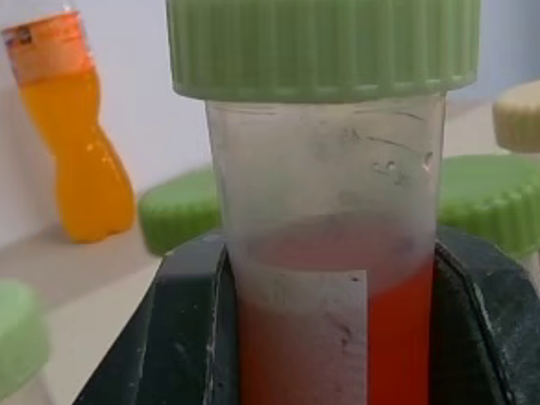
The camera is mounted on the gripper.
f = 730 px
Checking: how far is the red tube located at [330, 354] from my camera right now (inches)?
The red tube located at [330, 354] appears at a camera distance of 3.0 in.
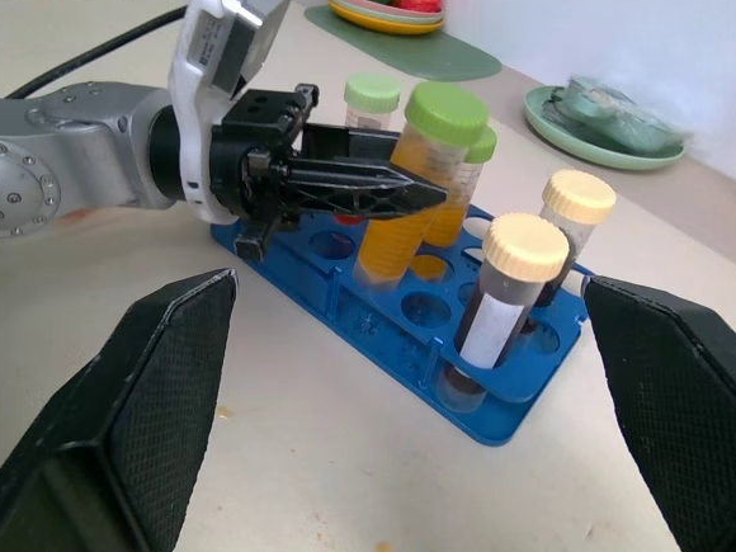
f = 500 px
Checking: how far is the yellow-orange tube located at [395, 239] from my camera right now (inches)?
The yellow-orange tube located at [395, 239] appears at a camera distance of 9.8 in.
